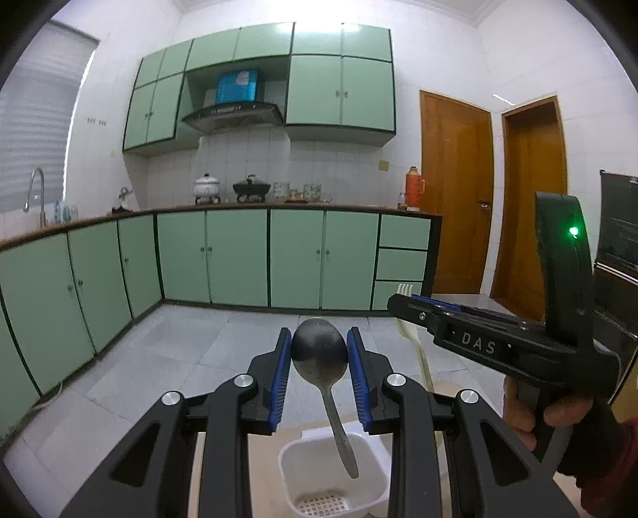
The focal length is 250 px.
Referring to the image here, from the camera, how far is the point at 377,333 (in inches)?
60.73

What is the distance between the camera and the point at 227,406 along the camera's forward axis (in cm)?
6.3

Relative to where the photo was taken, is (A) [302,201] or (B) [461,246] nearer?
(A) [302,201]

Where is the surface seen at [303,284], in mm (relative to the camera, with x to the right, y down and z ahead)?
(-108, 89, 1697)

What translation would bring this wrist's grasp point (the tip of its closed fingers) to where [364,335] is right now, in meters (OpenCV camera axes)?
(0.290, 0.376, 1.383)

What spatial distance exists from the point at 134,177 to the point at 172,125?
731 millimetres

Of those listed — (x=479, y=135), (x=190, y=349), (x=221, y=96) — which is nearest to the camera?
(x=190, y=349)

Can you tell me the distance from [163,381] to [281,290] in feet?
3.315

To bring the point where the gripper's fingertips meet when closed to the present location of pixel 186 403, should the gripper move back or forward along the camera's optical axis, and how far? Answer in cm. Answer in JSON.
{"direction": "back", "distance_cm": 6.5}

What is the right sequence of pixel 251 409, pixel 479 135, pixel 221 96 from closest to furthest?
pixel 251 409 < pixel 221 96 < pixel 479 135

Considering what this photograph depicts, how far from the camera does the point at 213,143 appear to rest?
1.895 metres

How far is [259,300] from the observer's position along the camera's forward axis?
1.741 metres

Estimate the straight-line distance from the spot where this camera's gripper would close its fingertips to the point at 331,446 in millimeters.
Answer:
115

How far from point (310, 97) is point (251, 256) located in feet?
3.999

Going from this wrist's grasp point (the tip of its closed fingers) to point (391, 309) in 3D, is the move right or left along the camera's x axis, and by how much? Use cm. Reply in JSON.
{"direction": "right", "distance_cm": 6.1}

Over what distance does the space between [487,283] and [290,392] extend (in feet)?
7.686

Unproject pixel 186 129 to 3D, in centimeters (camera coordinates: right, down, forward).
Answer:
(-112.6, -121.3, 160.6)

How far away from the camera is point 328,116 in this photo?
1.454 meters

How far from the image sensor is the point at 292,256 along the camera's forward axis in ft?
5.383

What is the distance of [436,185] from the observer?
200.4 centimetres

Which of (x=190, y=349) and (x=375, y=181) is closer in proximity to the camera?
(x=190, y=349)

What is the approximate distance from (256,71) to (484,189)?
2.419 meters

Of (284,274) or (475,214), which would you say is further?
(475,214)

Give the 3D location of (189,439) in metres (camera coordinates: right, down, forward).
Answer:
(-0.043, 0.056, 0.058)

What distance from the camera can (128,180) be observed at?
1653 mm

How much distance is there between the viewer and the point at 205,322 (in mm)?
1542

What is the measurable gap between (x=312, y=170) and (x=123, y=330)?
1950 mm
